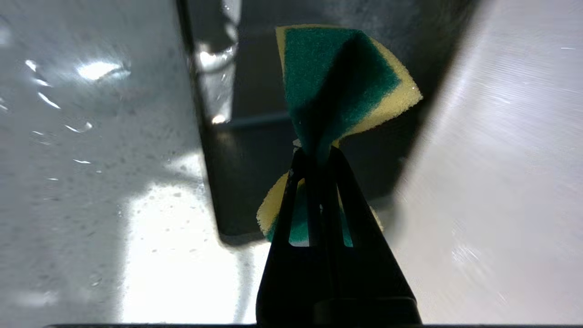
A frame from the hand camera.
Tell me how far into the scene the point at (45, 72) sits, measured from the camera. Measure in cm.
14.5 cm
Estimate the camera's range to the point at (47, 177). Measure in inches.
6.4 in
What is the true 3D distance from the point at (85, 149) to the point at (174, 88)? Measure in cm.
6.0 cm
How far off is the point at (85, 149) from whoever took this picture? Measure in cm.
16.5 cm
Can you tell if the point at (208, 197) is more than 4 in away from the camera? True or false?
true
